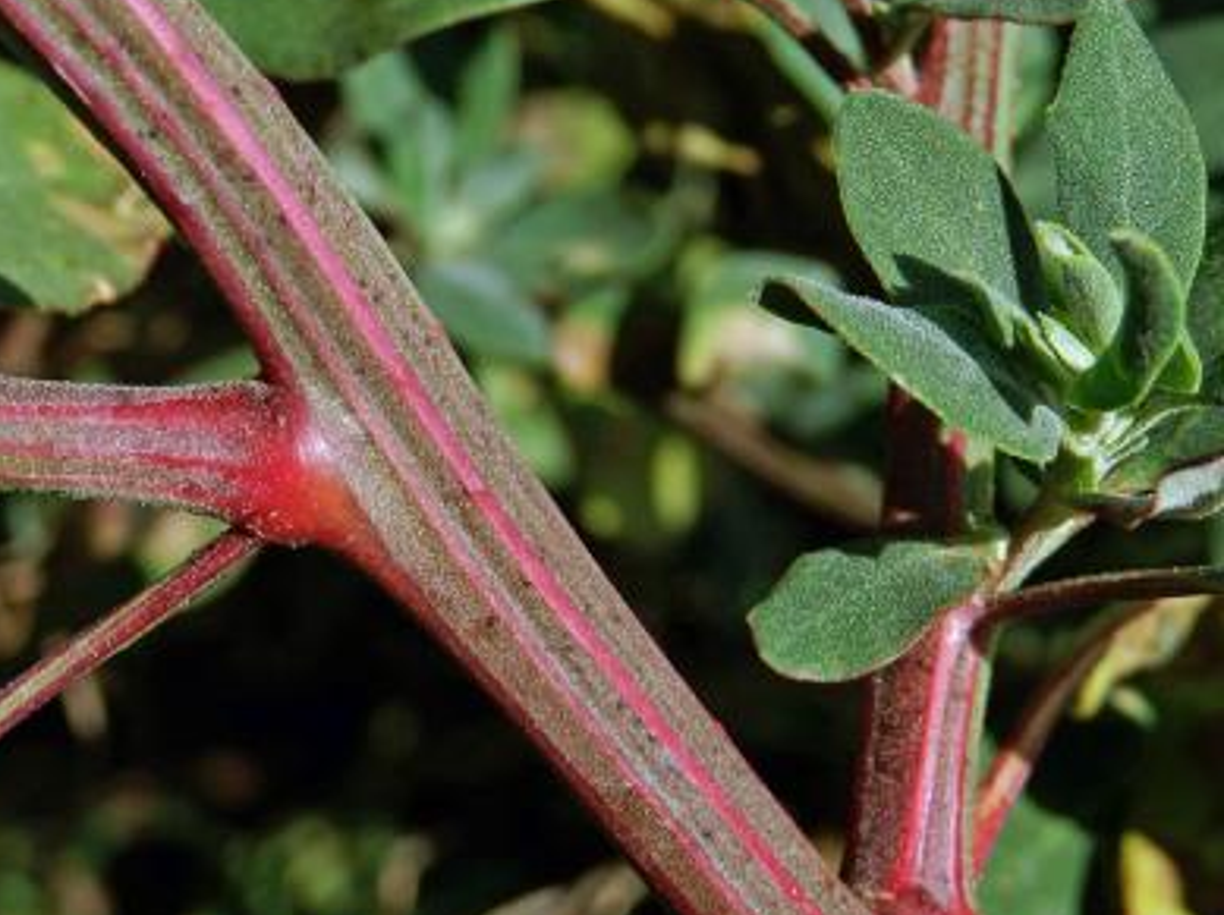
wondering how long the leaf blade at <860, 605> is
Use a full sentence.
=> Physically, the leaf blade at <860, 605> is about 0.6 in in length.
